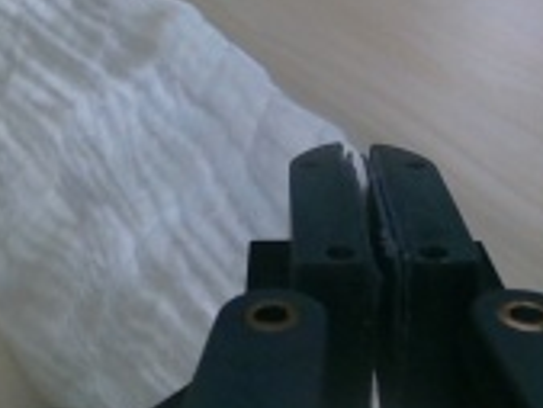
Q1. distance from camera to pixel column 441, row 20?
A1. Its depth is about 41.0 centimeters.

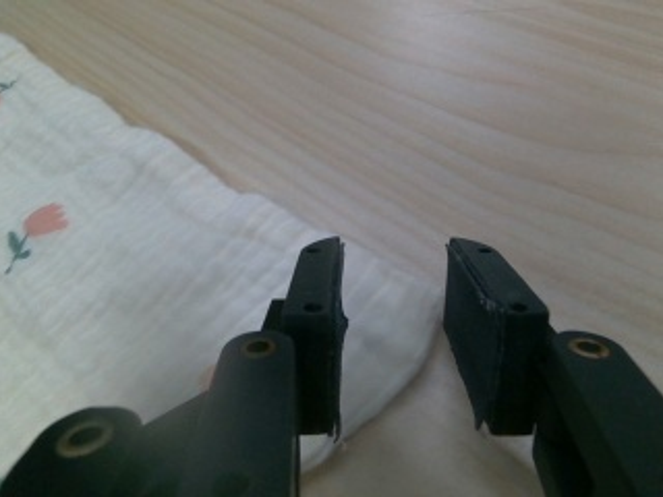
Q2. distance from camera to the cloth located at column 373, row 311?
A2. Its depth is about 12.5 centimeters.

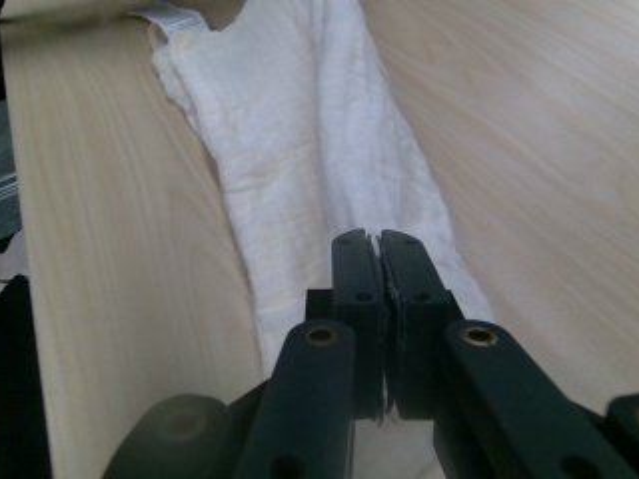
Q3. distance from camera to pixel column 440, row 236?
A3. Its depth is about 17.5 centimeters.

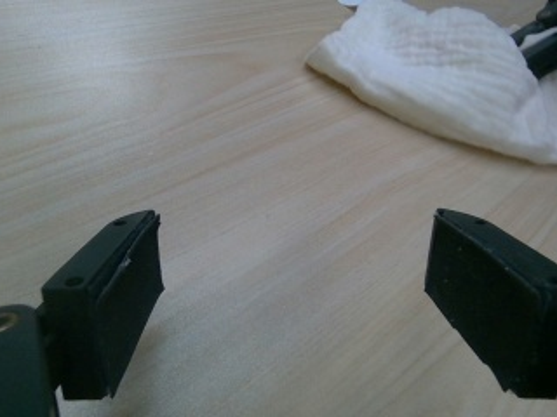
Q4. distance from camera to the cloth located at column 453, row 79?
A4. Its depth is about 22.7 centimeters.

